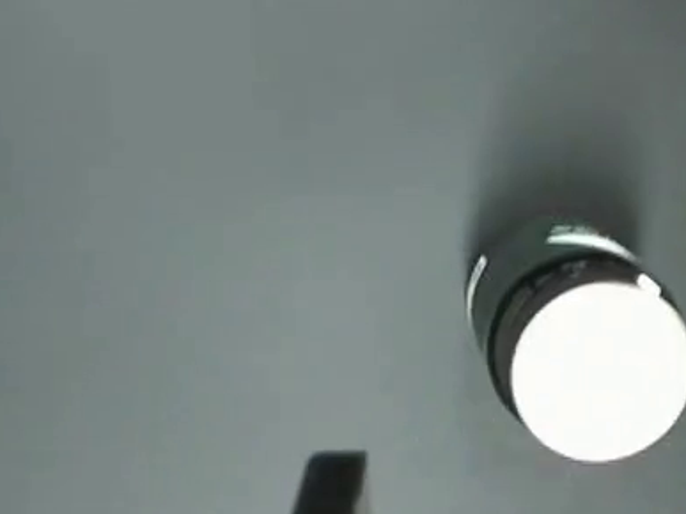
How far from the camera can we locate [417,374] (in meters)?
0.50

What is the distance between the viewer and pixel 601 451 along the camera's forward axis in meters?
0.38

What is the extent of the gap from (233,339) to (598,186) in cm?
14.9

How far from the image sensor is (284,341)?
0.50m

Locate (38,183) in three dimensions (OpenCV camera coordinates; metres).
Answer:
(-0.108, -0.026, 0.487)

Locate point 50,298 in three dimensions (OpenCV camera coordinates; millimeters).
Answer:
(-106, 16, 494)

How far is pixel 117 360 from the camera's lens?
1.635 ft

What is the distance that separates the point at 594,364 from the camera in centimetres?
37.8

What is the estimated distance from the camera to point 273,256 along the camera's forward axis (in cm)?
49.1

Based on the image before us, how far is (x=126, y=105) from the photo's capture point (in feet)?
1.58

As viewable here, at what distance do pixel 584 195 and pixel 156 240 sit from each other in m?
0.16

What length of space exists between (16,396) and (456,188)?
0.597 ft

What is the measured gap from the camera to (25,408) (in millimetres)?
502

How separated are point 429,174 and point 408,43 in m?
0.05
